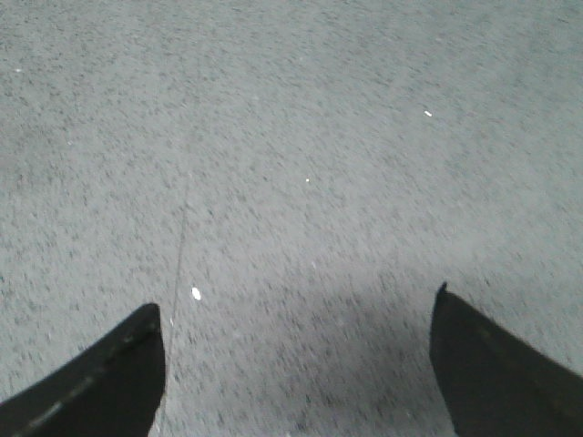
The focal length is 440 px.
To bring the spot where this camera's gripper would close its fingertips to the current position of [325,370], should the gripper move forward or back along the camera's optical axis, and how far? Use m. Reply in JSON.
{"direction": "forward", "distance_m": 0.177}

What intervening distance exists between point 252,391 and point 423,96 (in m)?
0.285

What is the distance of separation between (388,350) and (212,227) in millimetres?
153

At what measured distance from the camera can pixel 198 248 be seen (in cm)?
32.7

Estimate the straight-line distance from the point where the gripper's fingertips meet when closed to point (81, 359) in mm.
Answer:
52

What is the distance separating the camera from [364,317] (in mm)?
312

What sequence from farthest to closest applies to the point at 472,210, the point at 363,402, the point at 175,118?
the point at 175,118 → the point at 472,210 → the point at 363,402

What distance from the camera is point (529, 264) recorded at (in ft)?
1.102

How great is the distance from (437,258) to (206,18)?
31.0 centimetres

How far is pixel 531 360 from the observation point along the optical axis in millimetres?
82

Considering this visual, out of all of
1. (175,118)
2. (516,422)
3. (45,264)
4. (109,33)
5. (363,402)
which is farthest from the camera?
(109,33)

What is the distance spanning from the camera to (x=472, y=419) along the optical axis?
0.095 meters

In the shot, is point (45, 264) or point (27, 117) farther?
point (27, 117)

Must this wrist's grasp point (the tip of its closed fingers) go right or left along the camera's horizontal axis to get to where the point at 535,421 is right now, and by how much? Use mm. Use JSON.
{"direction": "right", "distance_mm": 37}

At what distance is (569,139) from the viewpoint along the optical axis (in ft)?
1.291

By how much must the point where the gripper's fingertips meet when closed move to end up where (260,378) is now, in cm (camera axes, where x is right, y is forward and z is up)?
(-2.3, 17.3, -7.8)

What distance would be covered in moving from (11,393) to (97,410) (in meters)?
0.252

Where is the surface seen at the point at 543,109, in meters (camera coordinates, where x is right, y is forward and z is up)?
(0.224, 0.406, 0.090)

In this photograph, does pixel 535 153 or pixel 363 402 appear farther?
pixel 535 153

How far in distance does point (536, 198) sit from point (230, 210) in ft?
0.804

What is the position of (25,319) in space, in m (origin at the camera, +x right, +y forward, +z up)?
(-0.178, 0.297, -0.073)

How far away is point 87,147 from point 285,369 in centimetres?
23.3

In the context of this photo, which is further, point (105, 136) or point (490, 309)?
point (105, 136)

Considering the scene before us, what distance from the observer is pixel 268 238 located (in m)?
0.335

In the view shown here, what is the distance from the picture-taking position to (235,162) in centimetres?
36.3

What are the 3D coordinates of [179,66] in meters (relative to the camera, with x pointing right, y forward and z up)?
(-0.104, 0.405, 0.129)

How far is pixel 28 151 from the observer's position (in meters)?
0.357
